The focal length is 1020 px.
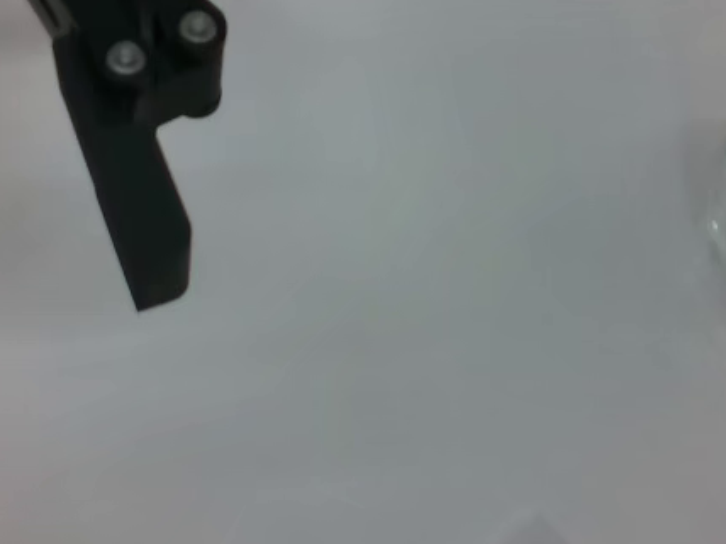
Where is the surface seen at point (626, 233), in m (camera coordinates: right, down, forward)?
(0.063, -0.009, 0.247)

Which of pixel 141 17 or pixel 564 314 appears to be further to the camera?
pixel 564 314

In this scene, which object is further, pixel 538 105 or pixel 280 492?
pixel 538 105

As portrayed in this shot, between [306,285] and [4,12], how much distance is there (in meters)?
0.114

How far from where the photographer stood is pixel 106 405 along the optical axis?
22.4 centimetres

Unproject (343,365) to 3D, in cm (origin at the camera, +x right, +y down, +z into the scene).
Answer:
(-0.4, 2.1, 22.9)

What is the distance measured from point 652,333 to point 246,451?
95 millimetres

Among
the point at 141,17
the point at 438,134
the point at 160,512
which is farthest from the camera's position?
the point at 438,134

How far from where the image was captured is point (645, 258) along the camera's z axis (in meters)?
0.244

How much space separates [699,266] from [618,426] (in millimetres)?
46

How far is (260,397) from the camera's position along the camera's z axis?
22.5cm

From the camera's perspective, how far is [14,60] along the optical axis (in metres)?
0.266

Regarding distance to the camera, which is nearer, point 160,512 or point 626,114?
point 160,512

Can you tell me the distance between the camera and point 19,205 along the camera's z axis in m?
0.246

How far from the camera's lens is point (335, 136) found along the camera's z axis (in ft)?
0.844

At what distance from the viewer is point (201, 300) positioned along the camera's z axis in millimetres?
236

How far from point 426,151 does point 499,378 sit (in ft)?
0.203

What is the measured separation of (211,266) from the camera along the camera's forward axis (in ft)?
0.786

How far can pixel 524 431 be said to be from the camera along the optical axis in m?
0.223

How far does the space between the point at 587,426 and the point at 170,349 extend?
3.68 inches

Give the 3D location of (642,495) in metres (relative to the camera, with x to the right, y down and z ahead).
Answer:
(0.059, 0.047, 0.218)

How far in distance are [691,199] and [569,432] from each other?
2.76 inches

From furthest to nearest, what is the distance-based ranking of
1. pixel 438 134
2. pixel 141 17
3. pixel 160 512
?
pixel 438 134 > pixel 160 512 > pixel 141 17
